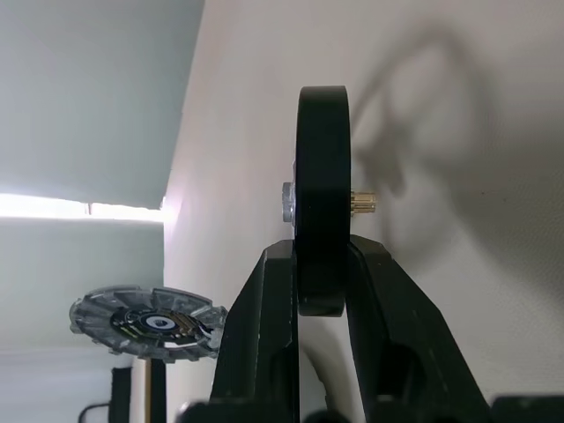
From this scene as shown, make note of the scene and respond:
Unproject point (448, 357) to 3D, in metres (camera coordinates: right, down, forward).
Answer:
(0.030, 0.026, 0.061)

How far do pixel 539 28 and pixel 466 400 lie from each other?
0.096 meters

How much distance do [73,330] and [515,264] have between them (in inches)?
8.39

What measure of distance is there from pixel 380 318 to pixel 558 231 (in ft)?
0.180

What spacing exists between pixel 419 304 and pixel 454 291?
49mm

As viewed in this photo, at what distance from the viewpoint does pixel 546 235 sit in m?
0.086

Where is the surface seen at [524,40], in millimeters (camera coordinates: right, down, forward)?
(69, -47, 95)

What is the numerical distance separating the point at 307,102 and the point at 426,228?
6.2 centimetres

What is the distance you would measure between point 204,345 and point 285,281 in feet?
0.501

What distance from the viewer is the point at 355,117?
162 mm

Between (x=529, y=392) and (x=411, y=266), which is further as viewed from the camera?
(x=411, y=266)

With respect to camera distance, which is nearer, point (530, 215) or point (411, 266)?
point (530, 215)

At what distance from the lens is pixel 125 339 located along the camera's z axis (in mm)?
203

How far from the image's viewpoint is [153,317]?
18.7 cm

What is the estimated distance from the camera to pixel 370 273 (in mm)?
75

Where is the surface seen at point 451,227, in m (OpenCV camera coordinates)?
(0.056, 0.006, 0.111)

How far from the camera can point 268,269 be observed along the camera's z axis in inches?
3.14

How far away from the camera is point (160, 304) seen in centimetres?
17.4

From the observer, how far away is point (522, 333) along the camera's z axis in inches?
3.60

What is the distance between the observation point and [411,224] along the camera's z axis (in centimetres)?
12.7
